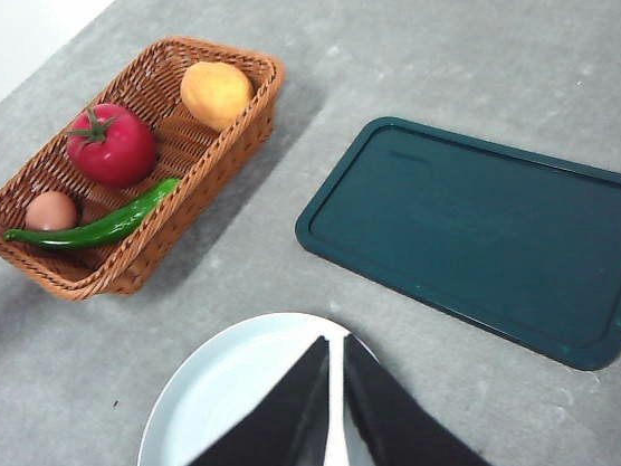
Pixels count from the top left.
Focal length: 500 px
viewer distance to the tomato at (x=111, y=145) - 49.8 cm.
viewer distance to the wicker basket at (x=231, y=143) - 45.7 cm.
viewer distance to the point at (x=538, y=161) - 41.4 cm.
